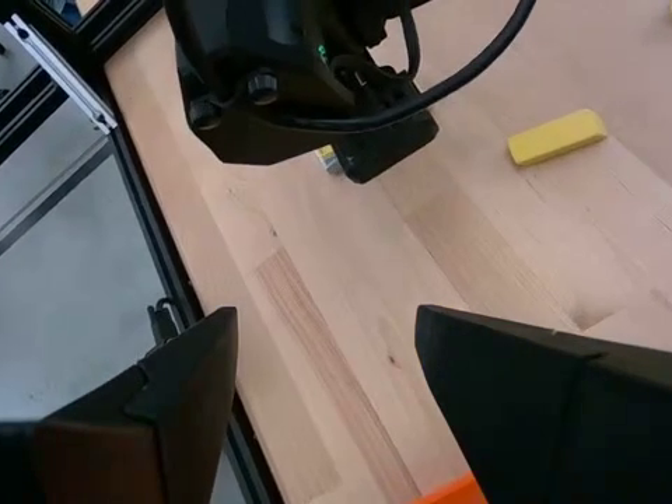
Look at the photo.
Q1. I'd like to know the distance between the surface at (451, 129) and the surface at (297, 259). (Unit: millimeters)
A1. about 156 millimetres

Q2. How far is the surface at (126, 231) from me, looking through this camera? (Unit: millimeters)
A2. about 1533 millimetres

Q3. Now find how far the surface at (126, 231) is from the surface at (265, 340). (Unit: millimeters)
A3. about 1356 millimetres

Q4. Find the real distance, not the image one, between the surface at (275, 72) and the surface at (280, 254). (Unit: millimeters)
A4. about 232 millimetres

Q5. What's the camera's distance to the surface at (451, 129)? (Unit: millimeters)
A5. about 355 millimetres

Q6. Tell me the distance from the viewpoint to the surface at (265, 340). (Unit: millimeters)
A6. about 367 millimetres

